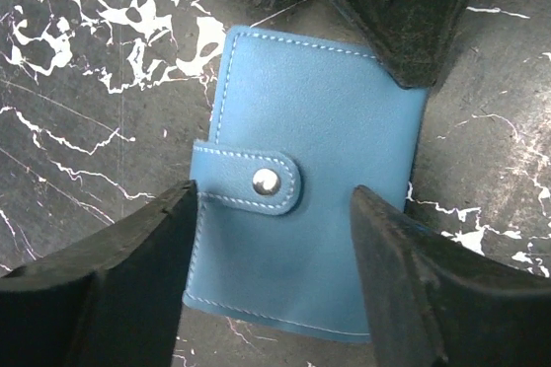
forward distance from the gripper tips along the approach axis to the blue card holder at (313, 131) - 0.6 in
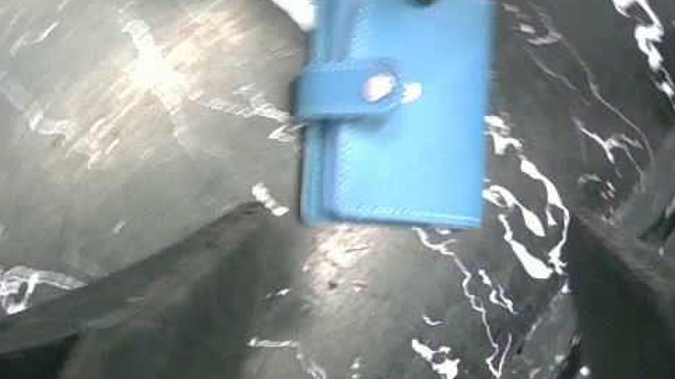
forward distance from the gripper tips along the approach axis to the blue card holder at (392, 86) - 3.1 in
